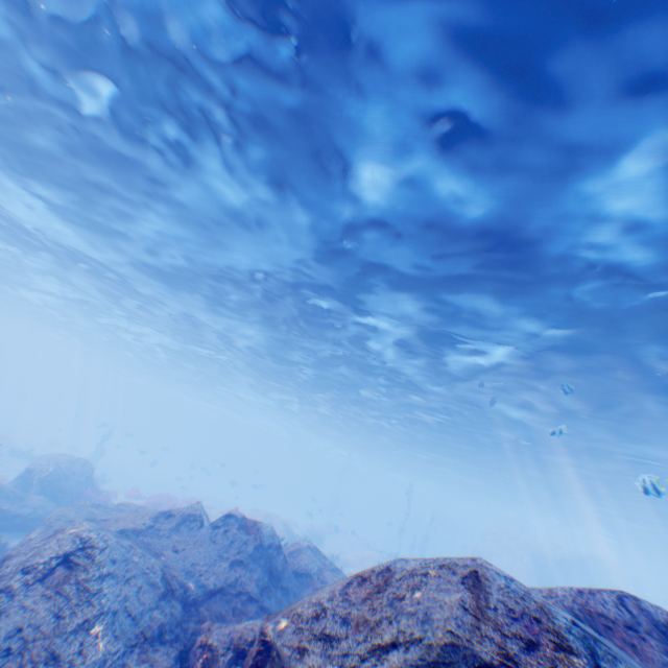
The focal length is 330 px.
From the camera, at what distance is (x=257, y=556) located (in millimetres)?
8641

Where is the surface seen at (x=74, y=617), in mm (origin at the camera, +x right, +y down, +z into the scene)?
(-3856, 4212, 4965)

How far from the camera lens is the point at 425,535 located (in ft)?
123

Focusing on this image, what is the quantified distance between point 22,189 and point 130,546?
17.4m

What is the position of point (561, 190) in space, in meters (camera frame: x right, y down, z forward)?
(4.94, -3.12, 7.26)

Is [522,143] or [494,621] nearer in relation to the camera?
[494,621]

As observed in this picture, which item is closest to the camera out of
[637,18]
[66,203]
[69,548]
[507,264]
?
[637,18]

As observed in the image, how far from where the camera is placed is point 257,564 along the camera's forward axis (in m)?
8.48

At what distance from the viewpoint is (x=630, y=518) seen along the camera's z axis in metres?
30.4

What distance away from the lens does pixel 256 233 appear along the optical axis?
12219 mm

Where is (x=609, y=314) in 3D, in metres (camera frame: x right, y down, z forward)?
(8.16, -0.57, 9.91)

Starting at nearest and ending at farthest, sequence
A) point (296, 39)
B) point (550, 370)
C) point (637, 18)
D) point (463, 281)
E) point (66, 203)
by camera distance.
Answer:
point (637, 18)
point (296, 39)
point (463, 281)
point (550, 370)
point (66, 203)

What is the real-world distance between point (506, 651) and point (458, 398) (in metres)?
17.8

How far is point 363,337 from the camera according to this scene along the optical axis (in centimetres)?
1669

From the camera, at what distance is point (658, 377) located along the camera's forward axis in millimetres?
11672

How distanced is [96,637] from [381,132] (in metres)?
10.2

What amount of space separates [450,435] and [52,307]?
4102 centimetres

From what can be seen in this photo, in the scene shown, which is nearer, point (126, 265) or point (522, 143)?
point (522, 143)

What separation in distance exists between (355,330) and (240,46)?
37.5 feet

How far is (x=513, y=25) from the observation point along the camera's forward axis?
5297 millimetres

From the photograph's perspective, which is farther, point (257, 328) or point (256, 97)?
point (257, 328)

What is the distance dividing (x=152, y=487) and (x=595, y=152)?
51279 mm

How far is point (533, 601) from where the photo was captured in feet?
9.78
